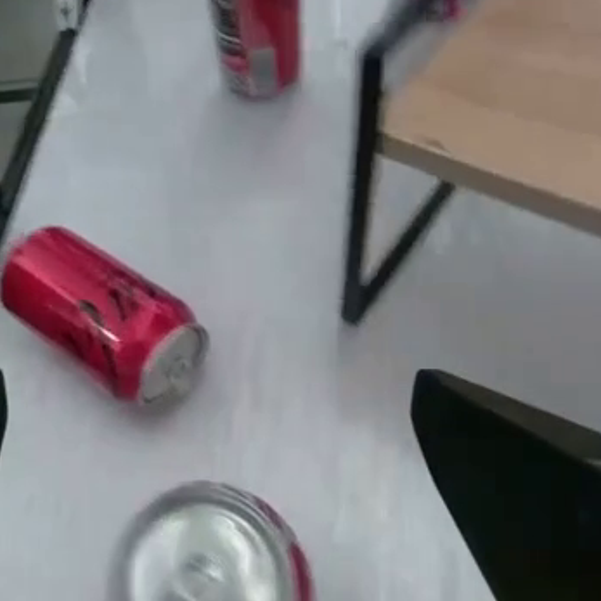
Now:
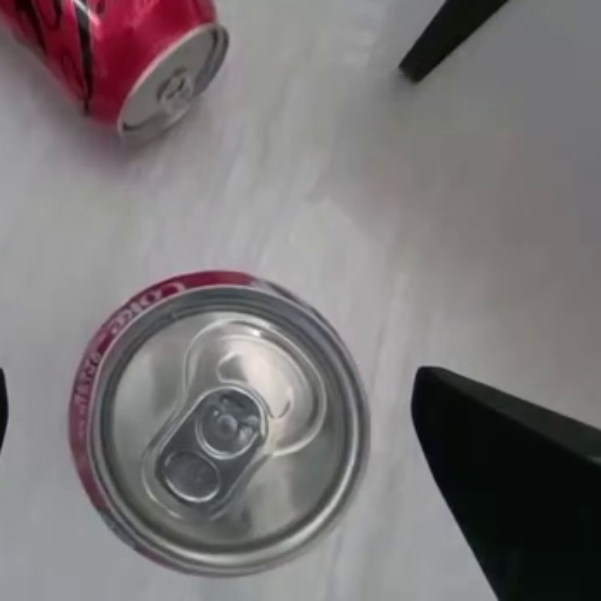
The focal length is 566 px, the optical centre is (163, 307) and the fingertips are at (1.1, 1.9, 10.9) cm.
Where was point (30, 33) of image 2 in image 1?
[75, 354]
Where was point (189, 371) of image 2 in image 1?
[173, 551]
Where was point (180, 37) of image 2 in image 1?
[170, 338]
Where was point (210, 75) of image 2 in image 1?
[202, 356]
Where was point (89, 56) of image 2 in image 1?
[112, 361]
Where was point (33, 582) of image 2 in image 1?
out of view
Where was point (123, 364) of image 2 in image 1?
[132, 555]
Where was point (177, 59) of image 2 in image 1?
[173, 351]
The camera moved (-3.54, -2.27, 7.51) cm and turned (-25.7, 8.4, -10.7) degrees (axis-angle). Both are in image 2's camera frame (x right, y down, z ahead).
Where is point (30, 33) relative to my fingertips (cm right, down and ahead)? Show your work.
In image 1: (75, 354)
Lens distortion: small
With the camera's turn undone = (75, 354) rotated by (25.7, -8.4, 10.7) degrees = (-6, 60)
Disparity in x = -6 - 30 = -36 px
Pixels from centre = -6 - 163 = -169 px
Depth = (focal length * move right - pixels from centre * move ahead) / disparity = (566 * (-3.54) - (-169) * 7.51) / (-36) = (-2003.64 - (-1269.19)) / (-36) = -734.45 / (-36) = 20.4 cm
Right of the camera = (x - centre x) * depth / focal length = (30 - 163) * 20.4 / 566 = -4.8 cm
Down from the camera = (y - centre y) * depth / focal length = (33 - 307) * 20.4 / 566 = -9.9 cm
Offset = (right, down, depth) - fingertips = (-4.8, -9.9, 20.4) - (1.1, 1.9, 10.9) = (-5.9, -11.8, 9.5) cm
Between the fingers? no
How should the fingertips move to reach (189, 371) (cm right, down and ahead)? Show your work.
In image 1: (173, 551)
Lens distortion: small
With the camera's turn undone = (173, 551) rotated by (25.7, -8.4, 10.7) degrees = (72, 276)
Disparity in x = 72 - 189 = -117 px
Pixels from centre = 72 - 163 = -91 px
Depth = (focal length * move right - pixels from centre * move ahead) / disparity = (566 * (-3.54) - (-91) * 7.51) / (-117) = (-2003.64 - (-683.41)) / (-117) = -1320.23 / (-117) = 11.3 cm
Right of the camera = (x - centre x) * depth / focal length = (189 - 163) * 11.3 / 566 = 0.5 cm
Down from the camera = (y - centre y) * depth / focal length = (371 - 307) * 11.3 / 566 = 1.3 cm
Offset = (right, down, depth) - fingertips = (0.5, 1.3, 11.3) - (1.1, 1.9, 10.9) = (-0.6, -0.6, 0.4) cm
Between the fingers? maybe
